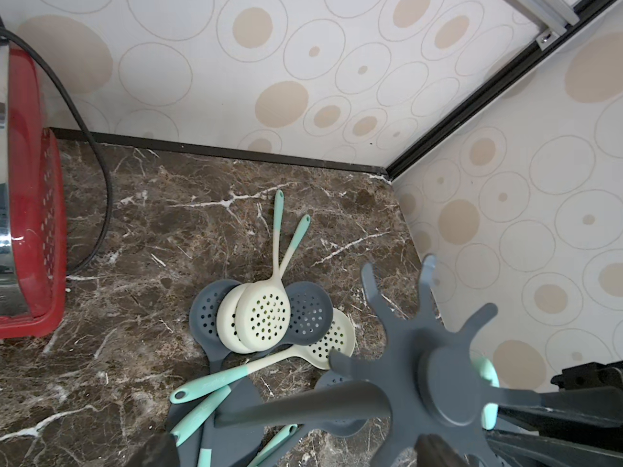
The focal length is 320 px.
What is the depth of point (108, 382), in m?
0.403
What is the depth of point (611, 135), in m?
0.567
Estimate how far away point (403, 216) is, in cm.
85.5
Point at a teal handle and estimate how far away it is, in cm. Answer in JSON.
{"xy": [207, 384], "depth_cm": 42.1}
